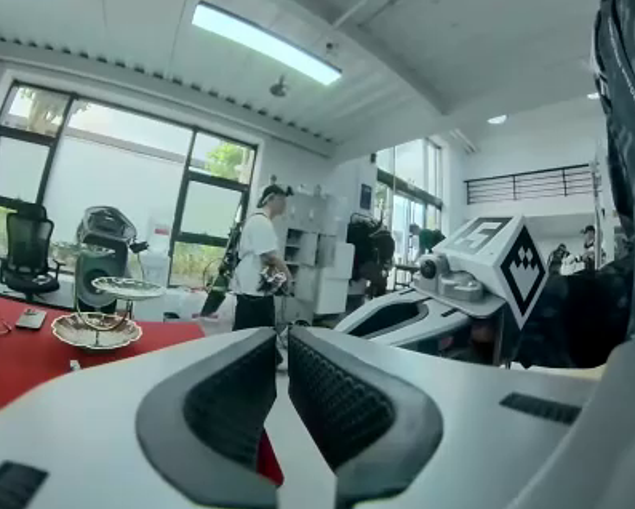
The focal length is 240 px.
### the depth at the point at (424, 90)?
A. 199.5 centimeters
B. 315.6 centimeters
A

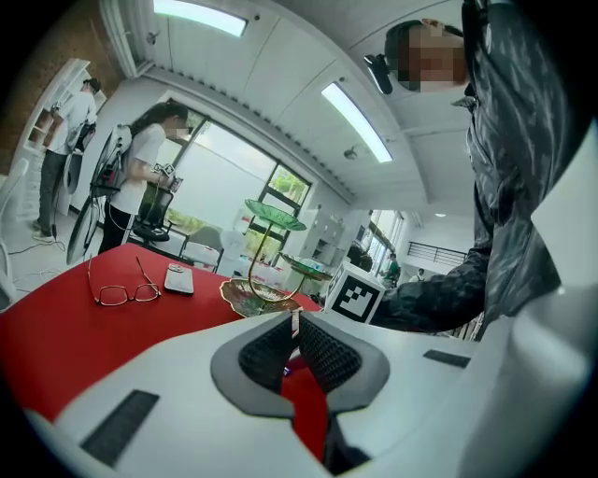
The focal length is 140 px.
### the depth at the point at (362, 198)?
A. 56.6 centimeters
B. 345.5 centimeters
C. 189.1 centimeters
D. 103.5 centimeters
B

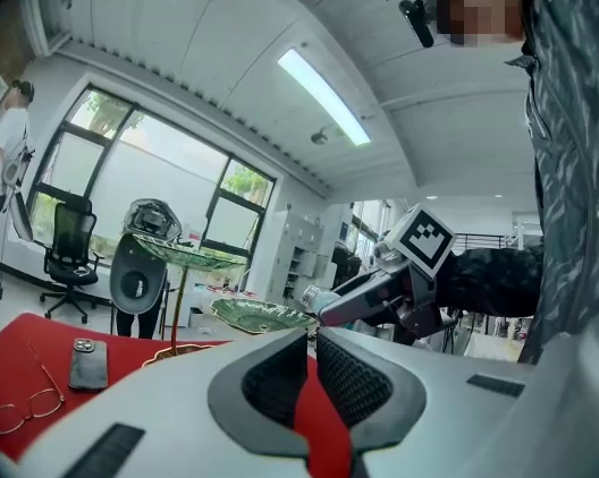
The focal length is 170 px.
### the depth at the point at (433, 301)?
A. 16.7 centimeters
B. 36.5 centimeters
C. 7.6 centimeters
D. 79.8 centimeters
A

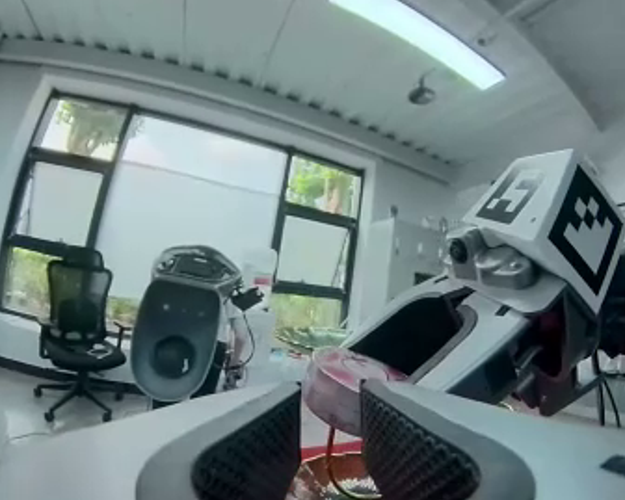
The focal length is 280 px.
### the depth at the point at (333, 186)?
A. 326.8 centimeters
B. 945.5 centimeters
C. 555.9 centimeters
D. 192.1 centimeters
A

